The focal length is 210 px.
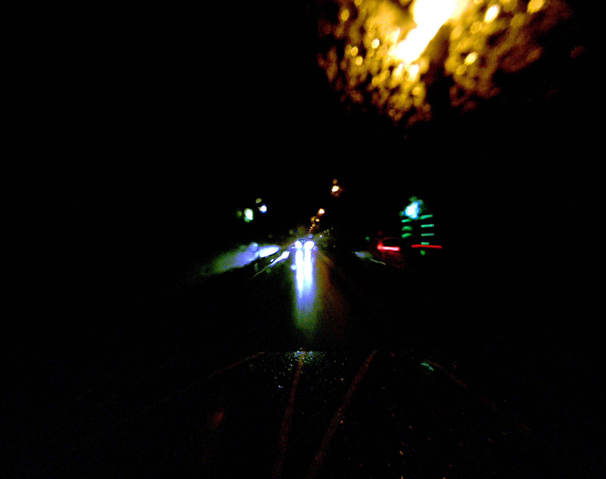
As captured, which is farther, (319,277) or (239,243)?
(239,243)

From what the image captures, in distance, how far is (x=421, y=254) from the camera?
550cm

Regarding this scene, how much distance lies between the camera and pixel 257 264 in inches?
540

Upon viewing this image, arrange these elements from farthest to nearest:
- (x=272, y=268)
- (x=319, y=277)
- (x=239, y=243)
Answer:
(x=272, y=268) → (x=239, y=243) → (x=319, y=277)

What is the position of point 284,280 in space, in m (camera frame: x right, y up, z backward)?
(-0.84, -1.61, -8.97)

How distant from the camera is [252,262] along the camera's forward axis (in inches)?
546

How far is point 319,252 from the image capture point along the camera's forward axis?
87.2 ft

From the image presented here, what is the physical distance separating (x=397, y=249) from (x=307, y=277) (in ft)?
14.0

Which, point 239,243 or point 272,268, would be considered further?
point 272,268

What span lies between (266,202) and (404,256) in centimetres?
1274

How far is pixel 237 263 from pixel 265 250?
7370 millimetres

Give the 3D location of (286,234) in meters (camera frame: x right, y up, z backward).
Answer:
(-3.33, 1.48, -40.92)

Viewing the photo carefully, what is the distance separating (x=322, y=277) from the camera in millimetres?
9432

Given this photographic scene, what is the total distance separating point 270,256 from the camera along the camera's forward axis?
19135mm

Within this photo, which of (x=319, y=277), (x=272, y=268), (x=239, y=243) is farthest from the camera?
(x=272, y=268)

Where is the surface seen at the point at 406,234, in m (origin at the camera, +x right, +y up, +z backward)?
(6.93, 0.53, -14.47)

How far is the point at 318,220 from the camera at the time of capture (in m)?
35.6

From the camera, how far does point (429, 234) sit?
38.5 ft

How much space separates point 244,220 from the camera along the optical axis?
12696 mm

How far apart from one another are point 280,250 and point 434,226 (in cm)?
2080

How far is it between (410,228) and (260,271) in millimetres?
9854

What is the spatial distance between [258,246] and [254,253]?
1316 millimetres
